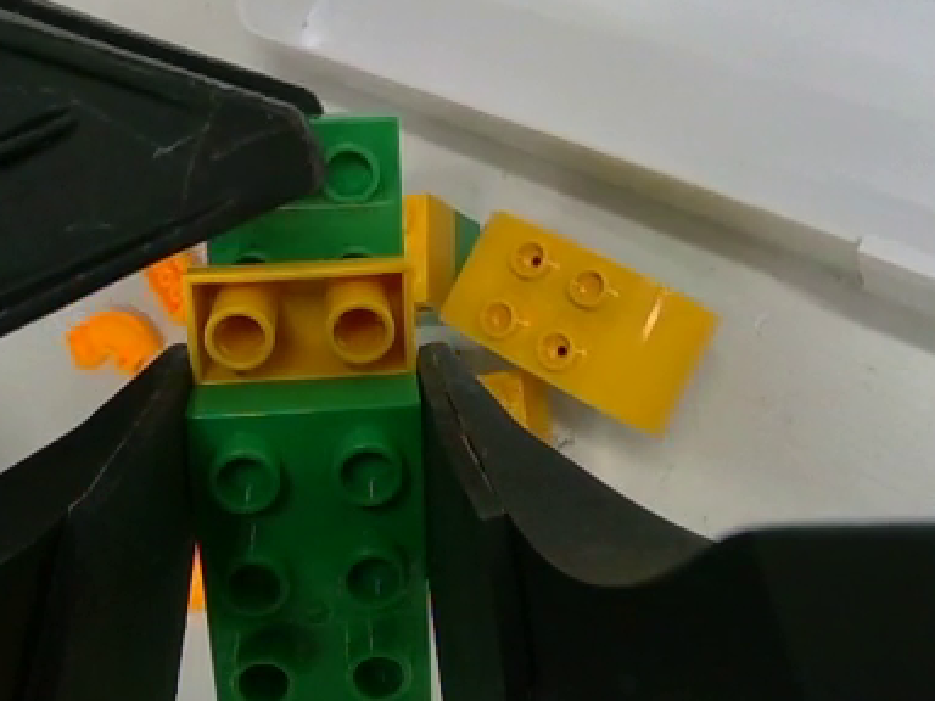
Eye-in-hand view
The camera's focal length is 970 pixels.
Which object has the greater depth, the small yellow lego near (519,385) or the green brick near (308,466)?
the small yellow lego
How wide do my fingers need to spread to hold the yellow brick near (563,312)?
3.1 centimeters
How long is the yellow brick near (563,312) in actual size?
5.8 centimeters
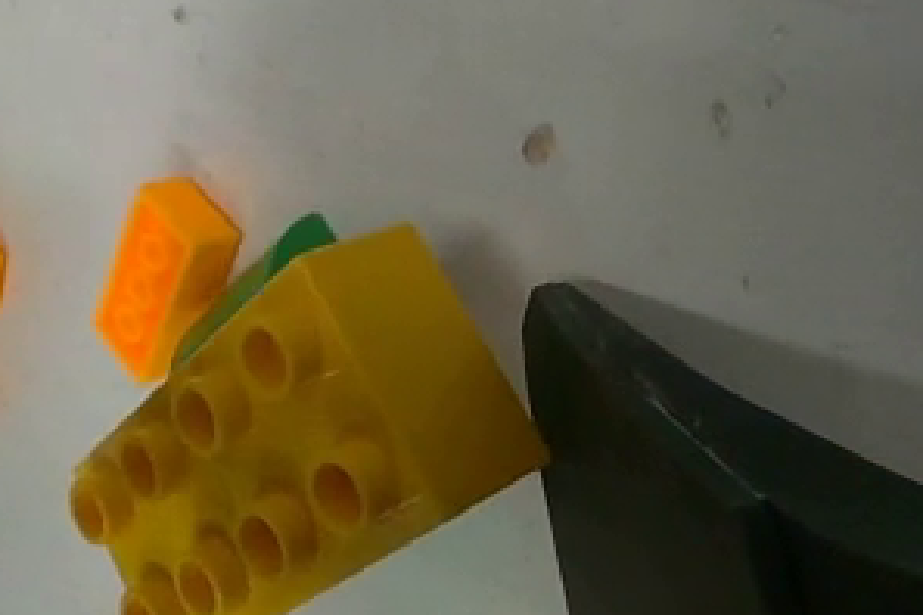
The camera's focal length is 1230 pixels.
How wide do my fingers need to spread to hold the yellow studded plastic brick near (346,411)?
3.0 centimeters
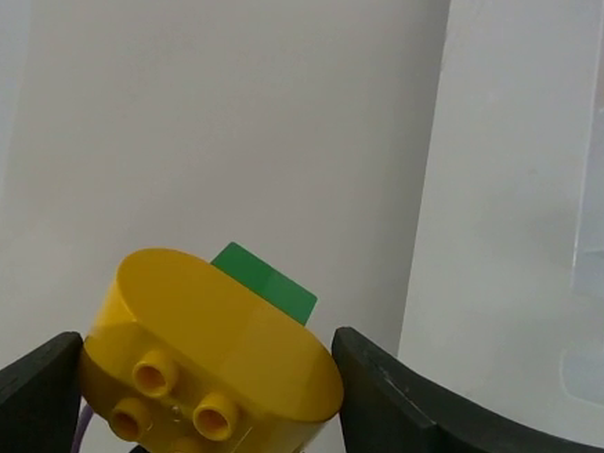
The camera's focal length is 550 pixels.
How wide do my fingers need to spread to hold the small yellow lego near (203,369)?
5.6 centimeters
